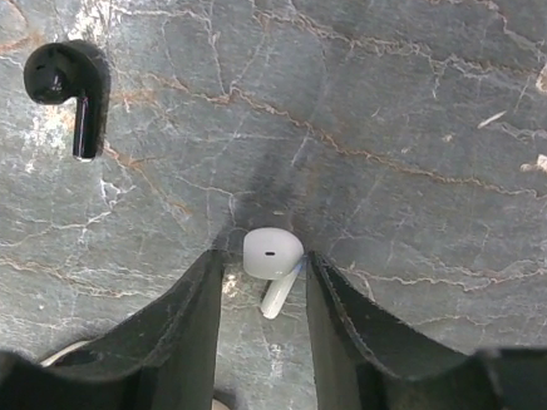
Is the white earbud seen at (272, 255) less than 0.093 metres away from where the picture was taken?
No.
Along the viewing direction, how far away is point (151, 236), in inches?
~5.9 inches.
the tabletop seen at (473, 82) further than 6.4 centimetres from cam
Yes.
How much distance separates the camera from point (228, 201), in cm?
~14.6 centimetres.
